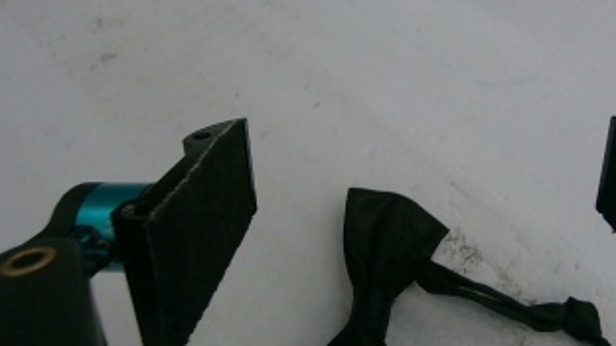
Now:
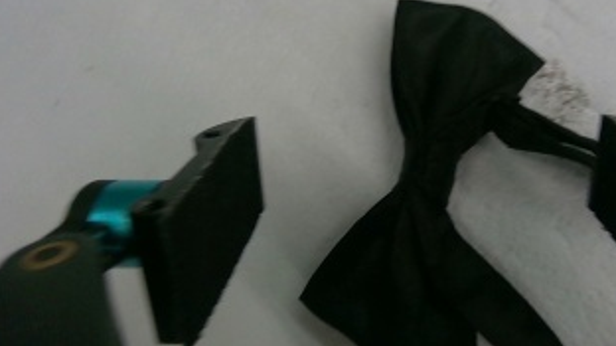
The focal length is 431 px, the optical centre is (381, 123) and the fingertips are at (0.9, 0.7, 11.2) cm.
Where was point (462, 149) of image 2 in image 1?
[395, 294]
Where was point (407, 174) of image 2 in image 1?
[356, 313]
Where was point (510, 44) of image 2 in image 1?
[426, 218]
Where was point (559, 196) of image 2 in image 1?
[466, 329]
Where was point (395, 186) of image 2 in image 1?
[347, 324]
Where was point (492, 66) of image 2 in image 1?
[414, 233]
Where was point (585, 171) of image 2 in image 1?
[483, 309]
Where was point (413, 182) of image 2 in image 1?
[360, 320]
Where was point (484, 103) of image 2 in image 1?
[407, 260]
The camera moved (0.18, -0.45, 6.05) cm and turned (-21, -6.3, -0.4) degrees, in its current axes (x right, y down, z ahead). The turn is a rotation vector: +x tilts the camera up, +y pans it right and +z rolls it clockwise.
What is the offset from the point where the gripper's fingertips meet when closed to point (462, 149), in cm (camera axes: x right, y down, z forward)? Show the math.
In image 1: (395, 294)
Lens distortion: small
Without the rotation = (395, 294) rotated by (21, 6.3, 0.4) degrees = (440, 129)
Disparity in x = 440 - 462 = -22 px
Pixels from centre = 440 - 381 = 59 px
Depth = (focal length * move right - pixels from centre * move ahead) / disparity = (431 * 0.18 - 59 * 6.05) / (-22) = (77.58 - 356.95) / (-22) = -279.37 / (-22) = 12.7 cm
Right of the camera = (x - centre x) * depth / focal length = (462 - 381) * 12.7 / 431 = 2.4 cm
Down from the camera = (y - centre y) * depth / focal length = (149 - 123) * 12.7 / 431 = 0.8 cm
Offset = (right, down, depth) - fingertips = (2.4, 0.8, 12.7) - (0.9, 0.7, 11.2) = (1.5, 0.1, 1.5) cm
Is that point where the fingertips would close? maybe
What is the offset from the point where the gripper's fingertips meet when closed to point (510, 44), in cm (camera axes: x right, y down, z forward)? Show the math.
In image 1: (426, 218)
Lens distortion: small
Without the rotation = (426, 218) rotated by (21, 6.3, 0.4) degrees = (474, 59)
Disparity in x = 474 - 510 = -36 px
Pixels from centre = 474 - 381 = 93 px
Depth = (focal length * move right - pixels from centre * move ahead) / disparity = (431 * 0.18 - 93 * 6.05) / (-36) = (77.58 - 562.65) / (-36) = -485.07 / (-36) = 13.5 cm
Right of the camera = (x - centre x) * depth / focal length = (510 - 381) * 13.5 / 431 = 4.0 cm
Down from the camera = (y - centre y) * depth / focal length = (44 - 123) * 13.5 / 431 = -2.5 cm
Offset = (right, down, depth) - fingertips = (4.0, -2.5, 13.5) - (0.9, 0.7, 11.2) = (3.1, -3.2, 2.3) cm
Is that point where the fingertips would close? no
